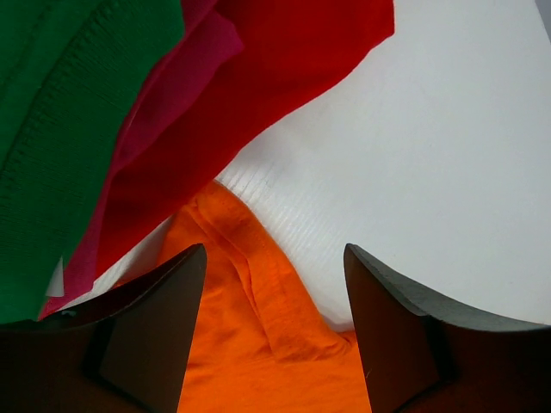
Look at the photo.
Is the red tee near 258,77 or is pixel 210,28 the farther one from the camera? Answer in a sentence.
Of the red tee near 258,77 and pixel 210,28, the one sitting further away is the red tee near 258,77.

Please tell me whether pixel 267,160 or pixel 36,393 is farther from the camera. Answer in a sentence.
In this photo, of pixel 267,160 and pixel 36,393, the more distant one is pixel 267,160.

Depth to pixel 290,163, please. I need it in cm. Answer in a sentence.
Pixel 290,163 sits 19.0 cm from the camera.

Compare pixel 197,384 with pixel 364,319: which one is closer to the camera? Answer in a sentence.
From the camera's viewpoint, the closer of pixel 197,384 and pixel 364,319 is pixel 364,319.

